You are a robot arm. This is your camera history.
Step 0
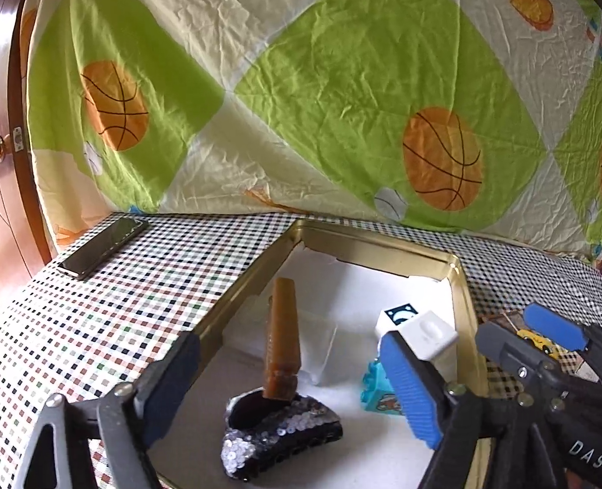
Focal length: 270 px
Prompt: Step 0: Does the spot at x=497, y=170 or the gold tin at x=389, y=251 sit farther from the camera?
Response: spot at x=497, y=170

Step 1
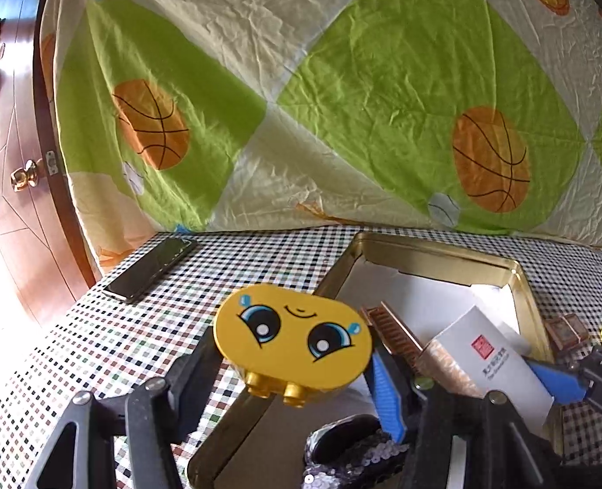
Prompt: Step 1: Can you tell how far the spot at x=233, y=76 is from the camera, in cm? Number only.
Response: 31.2

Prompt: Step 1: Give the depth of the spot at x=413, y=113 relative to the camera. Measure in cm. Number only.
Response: 29.5

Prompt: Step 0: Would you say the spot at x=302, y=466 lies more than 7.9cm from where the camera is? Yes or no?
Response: Yes

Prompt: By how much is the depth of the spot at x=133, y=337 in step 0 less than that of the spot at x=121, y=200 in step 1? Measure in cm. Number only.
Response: 23.2

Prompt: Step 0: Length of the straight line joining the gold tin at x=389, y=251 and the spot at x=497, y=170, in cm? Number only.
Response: 26.3

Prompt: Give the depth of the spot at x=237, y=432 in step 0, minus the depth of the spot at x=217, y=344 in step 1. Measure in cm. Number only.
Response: 2.1

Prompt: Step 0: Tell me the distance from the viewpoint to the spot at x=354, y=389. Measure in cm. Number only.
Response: 17.3

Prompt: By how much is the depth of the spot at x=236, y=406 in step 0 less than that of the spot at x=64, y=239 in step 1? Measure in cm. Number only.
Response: 31.5

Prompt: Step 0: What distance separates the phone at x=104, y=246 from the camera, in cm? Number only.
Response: 31.0

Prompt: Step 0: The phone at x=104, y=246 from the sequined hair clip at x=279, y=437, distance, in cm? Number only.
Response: 35.0

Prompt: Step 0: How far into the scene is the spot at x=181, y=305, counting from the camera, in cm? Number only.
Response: 24.3

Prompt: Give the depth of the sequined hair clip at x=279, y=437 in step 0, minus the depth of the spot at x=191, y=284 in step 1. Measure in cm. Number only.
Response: -19.7

